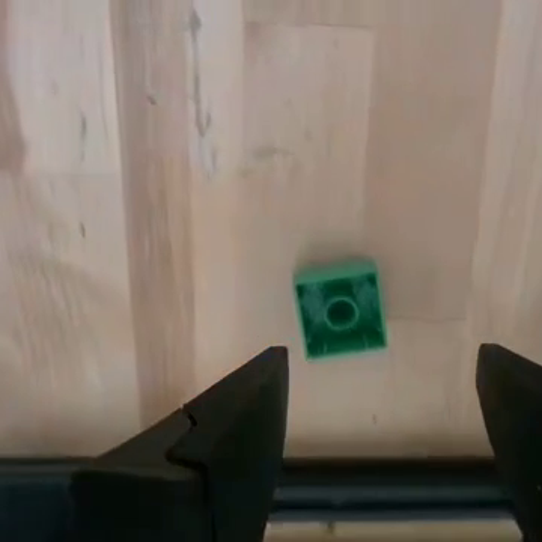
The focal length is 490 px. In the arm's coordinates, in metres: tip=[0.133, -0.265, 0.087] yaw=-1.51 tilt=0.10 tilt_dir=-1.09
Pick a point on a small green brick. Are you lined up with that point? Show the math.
Small green brick: at (336, 288)
Where the gripper would land: (346, 272)
Gap right in the image: about -0.004 m
Gap up in the image: about -0.006 m
Image right, in the arm's axes = (cos(yaw), sin(yaw)) = (cos(-1.51), sin(-1.51)) = (0.061, -0.998)
Image up, in the arm's axes = (-sin(yaw), cos(yaw)) = (0.998, 0.061)
Move = gap right * image right + gap up * image up = -0.004 * (0.061, -0.998) + (-0.006) * (0.998, 0.061) = (-0.006, 0.004) m
Target = tip + move = (0.133, -0.265) + (-0.006, 0.004) = (0.127, -0.261) m
Distance to move = sqrt((-0.006)^2 + 0.004^2) = 0.007 m
Lined up (within 0.02 m)? 0.007 < 0.02, so yes
